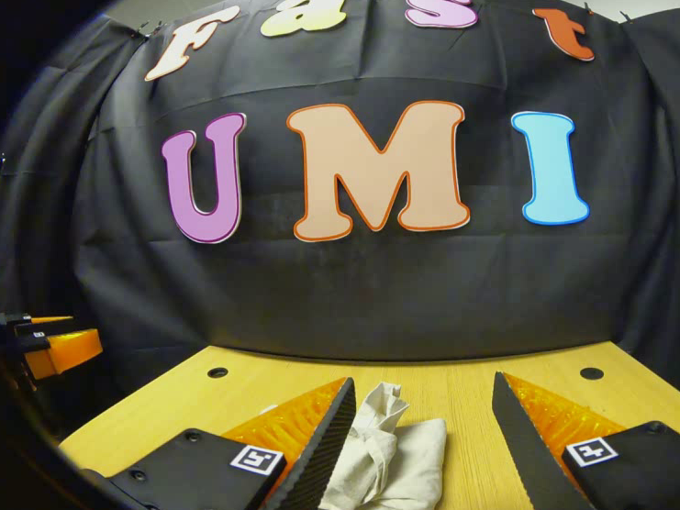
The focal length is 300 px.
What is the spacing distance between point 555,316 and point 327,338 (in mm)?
510

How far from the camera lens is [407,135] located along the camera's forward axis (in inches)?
19.82

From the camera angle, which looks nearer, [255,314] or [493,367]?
[493,367]

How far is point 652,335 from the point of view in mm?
411

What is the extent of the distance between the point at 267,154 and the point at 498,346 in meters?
0.670

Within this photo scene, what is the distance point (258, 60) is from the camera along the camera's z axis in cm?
53.5

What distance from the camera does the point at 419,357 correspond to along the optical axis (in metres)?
0.592

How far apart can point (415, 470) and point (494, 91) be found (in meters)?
0.758

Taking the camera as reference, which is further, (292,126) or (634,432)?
(292,126)

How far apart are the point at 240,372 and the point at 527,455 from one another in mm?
685

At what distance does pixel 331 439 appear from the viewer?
0.327 ft

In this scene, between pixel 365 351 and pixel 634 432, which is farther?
pixel 365 351

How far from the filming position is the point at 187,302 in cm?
71.1

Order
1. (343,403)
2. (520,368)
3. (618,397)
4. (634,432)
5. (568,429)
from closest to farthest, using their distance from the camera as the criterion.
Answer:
(634,432), (568,429), (343,403), (618,397), (520,368)

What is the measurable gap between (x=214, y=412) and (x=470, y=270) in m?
0.612

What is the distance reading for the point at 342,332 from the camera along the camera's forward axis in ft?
2.035

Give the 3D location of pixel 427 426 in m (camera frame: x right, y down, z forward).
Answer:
(0.106, 0.280, 0.341)

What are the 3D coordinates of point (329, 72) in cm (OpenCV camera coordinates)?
(-5.2, -43.3, 51.8)

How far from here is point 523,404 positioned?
0.293 ft

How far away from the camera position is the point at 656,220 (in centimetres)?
39.7

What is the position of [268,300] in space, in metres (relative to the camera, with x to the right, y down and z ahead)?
(-0.165, 0.113, 0.646)

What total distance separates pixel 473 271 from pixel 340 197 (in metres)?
0.306

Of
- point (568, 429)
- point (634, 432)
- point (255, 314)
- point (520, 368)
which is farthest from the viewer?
point (255, 314)
